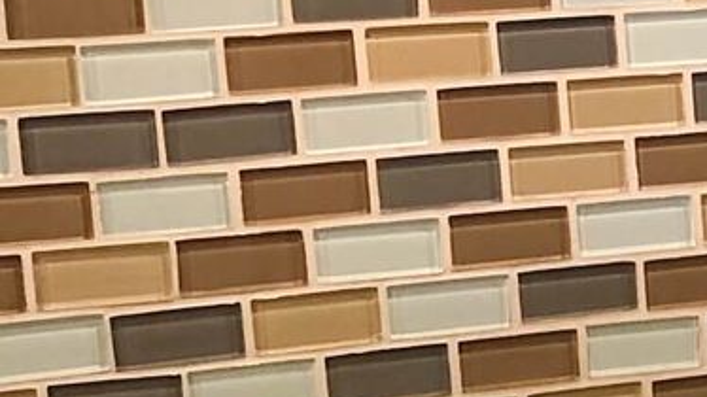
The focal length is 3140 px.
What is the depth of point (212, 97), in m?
1.163
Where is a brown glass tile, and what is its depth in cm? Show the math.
Position in the image: (103, 275)
Opposite edges: (34, 278), (172, 271)
Apparent size = √((172 - 34)² + (278 - 271)²) = 138 px
Actual size ≈ 5.1 cm
Depth = focal length × actual size / apparent size = 3140 × 5.1 / 138 = 116.0 cm
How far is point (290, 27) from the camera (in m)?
1.170
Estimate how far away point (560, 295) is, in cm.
122.2
